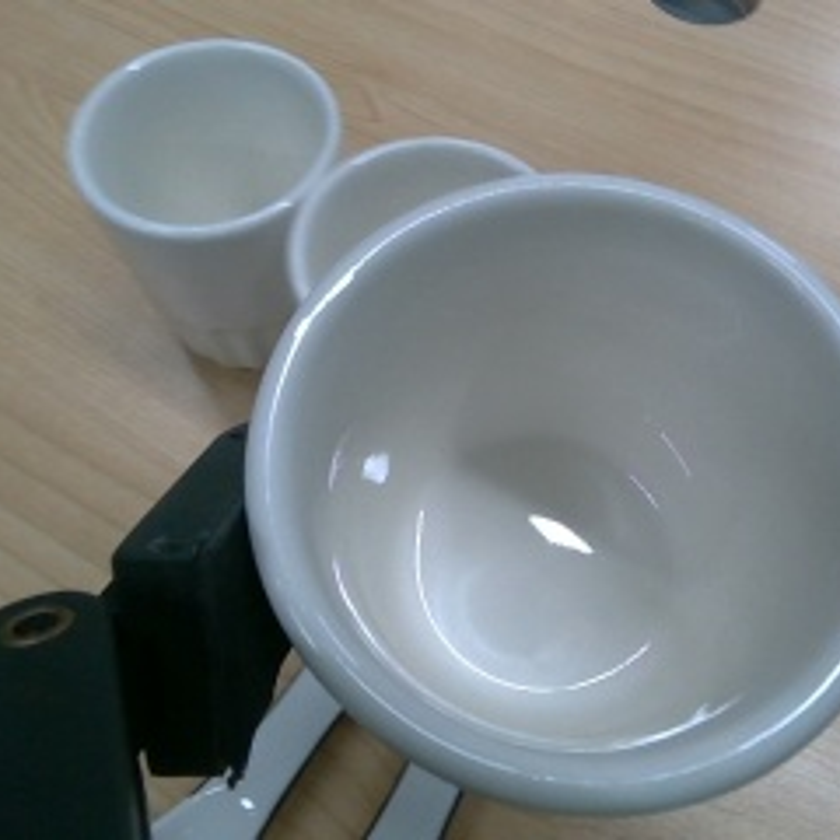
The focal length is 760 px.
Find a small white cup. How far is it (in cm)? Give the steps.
Position in the image: (411, 169)
Edges: (287, 251), (480, 144)
Apparent size = sqrt((480 - 287)**2 + (251 - 144)**2) = 221 px
True size ~ 5.2 cm
Depth = focal length * true size / apparent size = 760 * 5.2 / 221 = 17.9 cm
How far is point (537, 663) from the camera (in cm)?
9.0
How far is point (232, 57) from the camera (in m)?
0.19
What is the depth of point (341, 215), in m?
0.17
